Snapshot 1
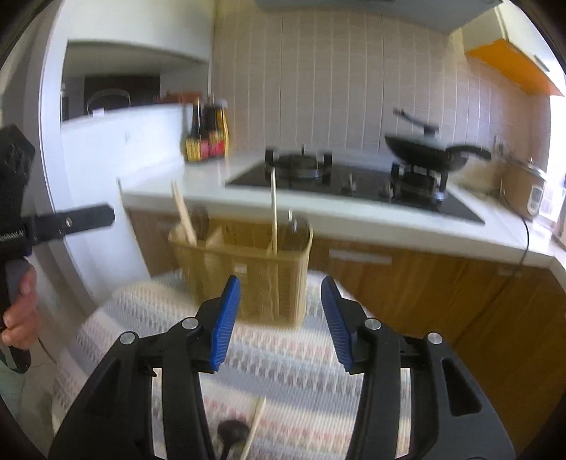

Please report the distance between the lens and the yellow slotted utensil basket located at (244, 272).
approximately 25.5 centimetres

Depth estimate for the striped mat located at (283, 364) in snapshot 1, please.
approximately 25.2 centimetres

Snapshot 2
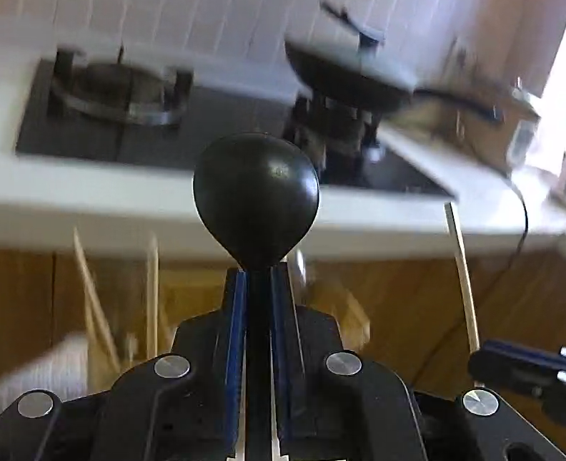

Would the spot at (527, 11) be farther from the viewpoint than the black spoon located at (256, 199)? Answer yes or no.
yes

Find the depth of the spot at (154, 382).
approximately 8.2 centimetres

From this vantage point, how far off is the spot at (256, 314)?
approximately 12.8 centimetres

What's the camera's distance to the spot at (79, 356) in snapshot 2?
approximately 36.2 centimetres

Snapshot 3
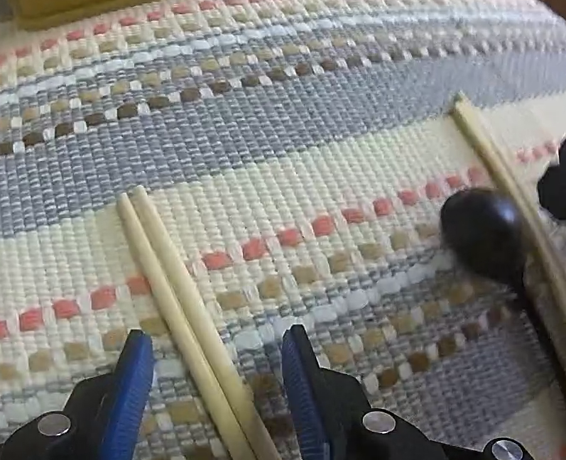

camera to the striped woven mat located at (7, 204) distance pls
approximately 13.3 centimetres

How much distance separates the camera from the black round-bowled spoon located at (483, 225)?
approximately 15.7 centimetres

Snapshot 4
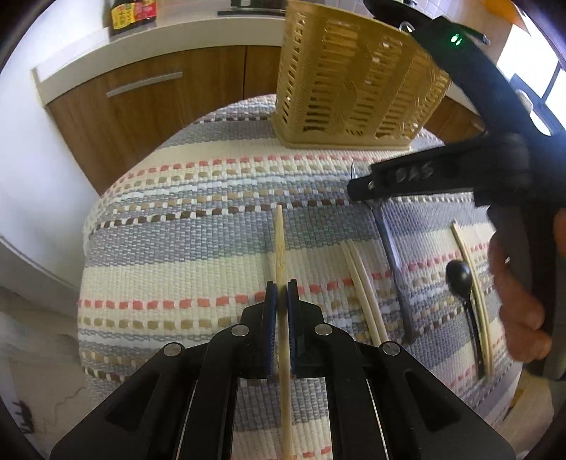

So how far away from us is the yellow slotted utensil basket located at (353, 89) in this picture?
approximately 14.9 centimetres

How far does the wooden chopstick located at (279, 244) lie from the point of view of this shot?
approximately 15.0 centimetres

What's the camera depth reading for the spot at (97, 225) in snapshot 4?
approximately 14.3 centimetres

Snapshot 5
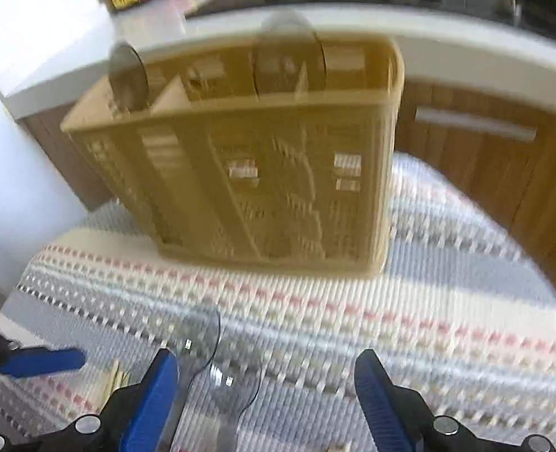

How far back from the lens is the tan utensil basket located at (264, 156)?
approximately 15.9 centimetres

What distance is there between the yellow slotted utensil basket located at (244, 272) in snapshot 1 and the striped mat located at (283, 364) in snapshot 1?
approximately 13.7 centimetres

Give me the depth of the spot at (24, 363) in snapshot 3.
approximately 11.3 centimetres

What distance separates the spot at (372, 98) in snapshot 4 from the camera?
approximately 16.0 centimetres

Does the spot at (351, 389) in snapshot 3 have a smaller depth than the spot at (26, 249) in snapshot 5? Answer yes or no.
yes

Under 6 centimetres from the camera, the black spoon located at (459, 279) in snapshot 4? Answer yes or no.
no

